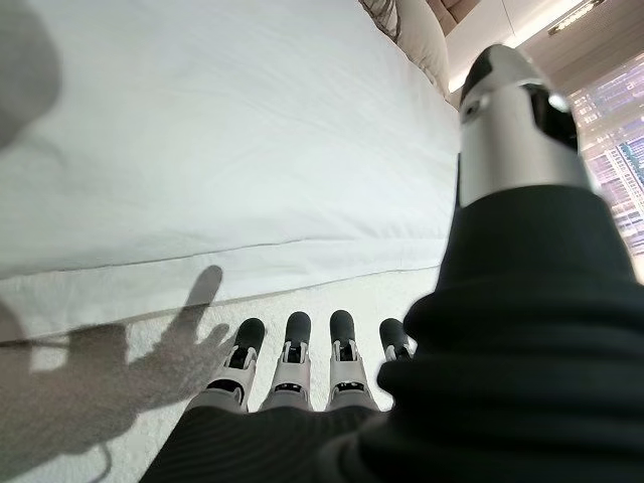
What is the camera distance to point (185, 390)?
269mm

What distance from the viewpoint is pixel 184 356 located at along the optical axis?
0.272 m

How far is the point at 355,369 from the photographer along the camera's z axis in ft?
0.390

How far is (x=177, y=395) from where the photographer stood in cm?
26.5

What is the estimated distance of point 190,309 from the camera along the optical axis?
28.5cm

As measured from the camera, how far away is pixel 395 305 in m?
0.358
